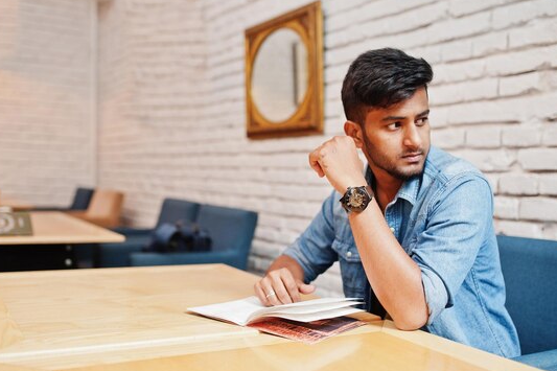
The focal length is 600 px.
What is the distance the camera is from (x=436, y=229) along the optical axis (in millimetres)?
1333

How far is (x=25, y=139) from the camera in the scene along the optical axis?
6.84 meters

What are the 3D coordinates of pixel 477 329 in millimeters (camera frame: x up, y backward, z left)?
(-334, -1407, -459)

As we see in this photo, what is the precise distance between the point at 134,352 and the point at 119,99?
5343mm

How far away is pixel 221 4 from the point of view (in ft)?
13.7

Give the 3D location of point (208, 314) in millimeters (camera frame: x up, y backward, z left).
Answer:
(-274, -1281, 149)

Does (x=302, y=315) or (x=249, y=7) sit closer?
(x=302, y=315)

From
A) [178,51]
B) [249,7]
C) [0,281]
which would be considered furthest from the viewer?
[178,51]

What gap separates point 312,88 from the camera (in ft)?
10.3

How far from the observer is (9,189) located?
673 cm

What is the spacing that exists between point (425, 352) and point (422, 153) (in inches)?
21.7

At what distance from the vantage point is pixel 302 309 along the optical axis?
1195 mm

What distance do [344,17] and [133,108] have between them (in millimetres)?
3119

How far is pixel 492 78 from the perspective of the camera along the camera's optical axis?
2.16 metres

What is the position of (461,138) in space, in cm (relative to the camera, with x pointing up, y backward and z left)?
(18, -229, -69)

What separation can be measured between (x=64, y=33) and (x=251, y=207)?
4.42 meters

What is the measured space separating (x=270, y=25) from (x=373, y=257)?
99.4 inches

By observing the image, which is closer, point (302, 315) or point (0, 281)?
point (302, 315)

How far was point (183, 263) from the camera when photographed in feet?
10.1

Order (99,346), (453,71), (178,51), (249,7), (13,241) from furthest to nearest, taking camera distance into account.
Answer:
(178,51), (249,7), (13,241), (453,71), (99,346)

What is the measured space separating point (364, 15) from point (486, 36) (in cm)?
77

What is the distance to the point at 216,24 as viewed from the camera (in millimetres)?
4238

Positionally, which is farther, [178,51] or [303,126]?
[178,51]
